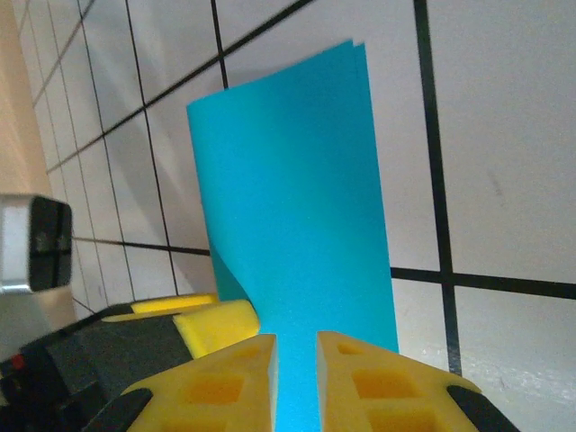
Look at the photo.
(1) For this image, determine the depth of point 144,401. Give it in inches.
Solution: about 2.4 inches
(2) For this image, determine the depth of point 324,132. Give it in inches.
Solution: about 5.2 inches
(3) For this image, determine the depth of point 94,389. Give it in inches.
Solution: about 5.1 inches
